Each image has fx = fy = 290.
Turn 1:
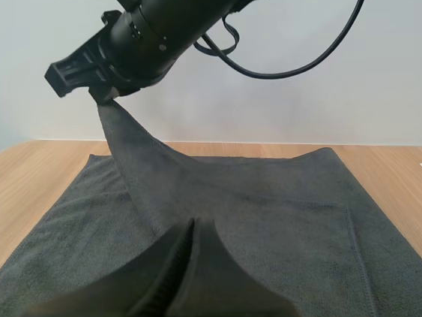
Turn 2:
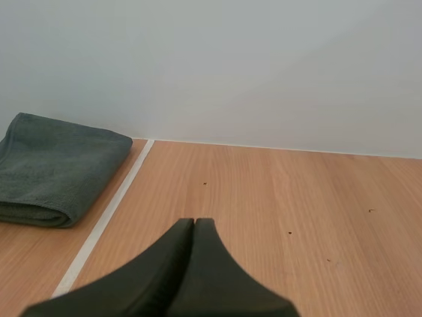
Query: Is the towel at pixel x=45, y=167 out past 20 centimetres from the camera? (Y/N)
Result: Y
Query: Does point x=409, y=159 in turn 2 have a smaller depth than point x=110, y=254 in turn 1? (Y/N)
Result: N
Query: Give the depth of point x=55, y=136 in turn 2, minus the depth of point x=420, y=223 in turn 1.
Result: 10.4 centimetres
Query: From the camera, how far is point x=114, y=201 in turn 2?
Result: About 36.1 centimetres
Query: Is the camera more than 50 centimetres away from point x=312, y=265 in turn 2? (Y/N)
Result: N
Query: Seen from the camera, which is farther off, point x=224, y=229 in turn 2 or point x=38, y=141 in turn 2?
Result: Point x=38, y=141 in turn 2
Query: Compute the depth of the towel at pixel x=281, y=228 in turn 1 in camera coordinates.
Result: About 31.0 centimetres
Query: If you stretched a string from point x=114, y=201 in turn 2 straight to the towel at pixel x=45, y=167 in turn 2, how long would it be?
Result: About 9.6 centimetres
